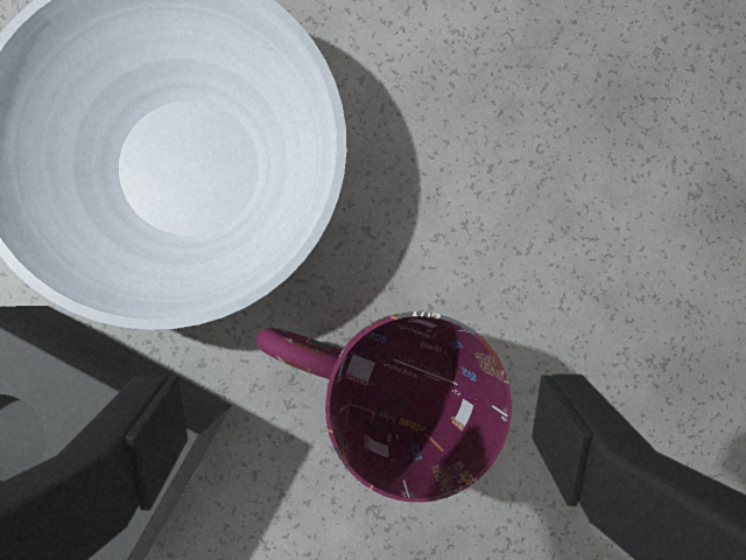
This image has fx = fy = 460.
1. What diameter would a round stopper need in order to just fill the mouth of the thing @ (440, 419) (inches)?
2.8 inches.
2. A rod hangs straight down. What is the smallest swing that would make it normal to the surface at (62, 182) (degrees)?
39°.
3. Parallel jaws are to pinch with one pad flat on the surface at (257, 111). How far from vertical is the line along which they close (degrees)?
36°.
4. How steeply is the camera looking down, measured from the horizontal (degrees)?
85°.
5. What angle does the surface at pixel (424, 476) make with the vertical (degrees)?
3°.
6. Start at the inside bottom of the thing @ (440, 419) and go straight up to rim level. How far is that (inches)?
2.5 inches.
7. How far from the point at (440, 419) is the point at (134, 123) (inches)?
8.7 inches.
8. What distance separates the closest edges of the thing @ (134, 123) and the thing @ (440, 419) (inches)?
0.5 inches.
